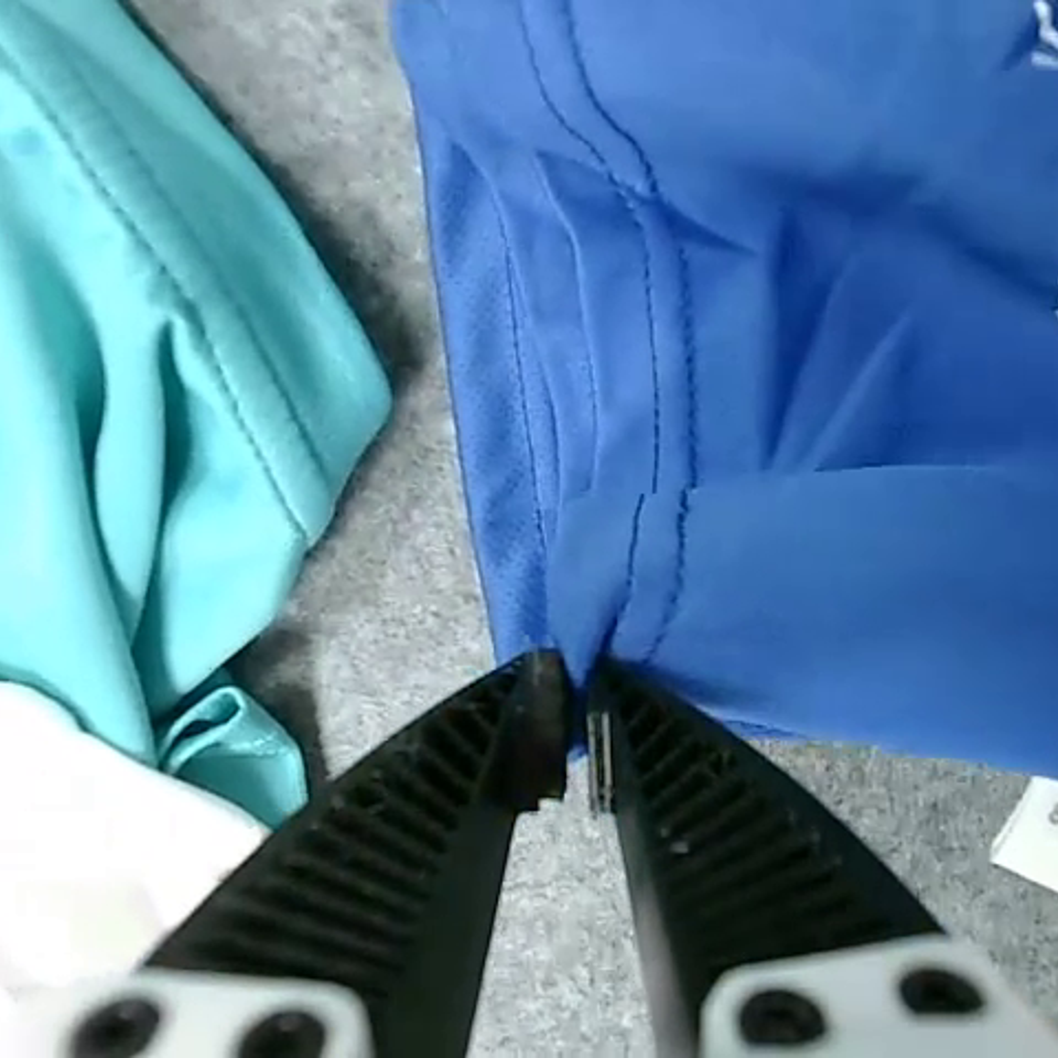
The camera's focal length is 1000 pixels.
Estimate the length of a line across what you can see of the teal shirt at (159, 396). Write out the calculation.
Actual span ≈ 12.5 cm
Edge pixels: (159, 51), (159, 768)
Span in the image = 768 - 51 = 717 px
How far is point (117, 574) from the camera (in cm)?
17.1
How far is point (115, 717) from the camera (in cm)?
18.0
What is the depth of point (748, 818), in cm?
9.8
